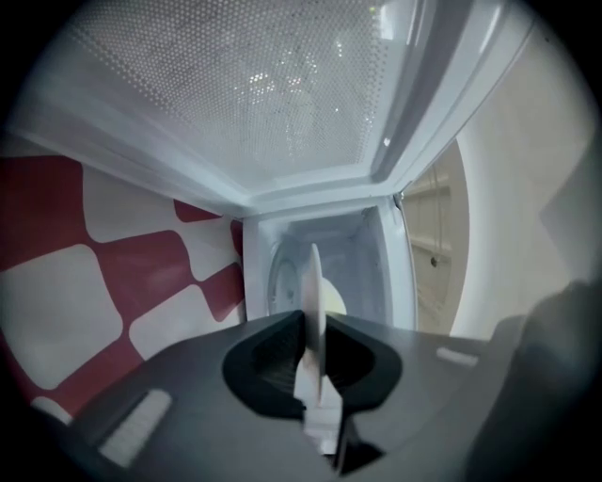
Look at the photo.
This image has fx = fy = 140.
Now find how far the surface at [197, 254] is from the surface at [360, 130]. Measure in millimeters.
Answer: Estimated: 202 millimeters.
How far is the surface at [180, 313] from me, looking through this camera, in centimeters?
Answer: Approximately 10.9 centimeters.
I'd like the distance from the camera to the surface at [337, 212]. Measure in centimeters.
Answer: Roughly 19.9 centimeters from the viewpoint.
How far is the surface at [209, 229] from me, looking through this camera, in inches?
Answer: Approximately 6.7 inches.
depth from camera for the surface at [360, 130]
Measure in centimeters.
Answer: Depth: 7.8 centimeters.
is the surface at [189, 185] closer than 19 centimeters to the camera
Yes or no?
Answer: Yes.
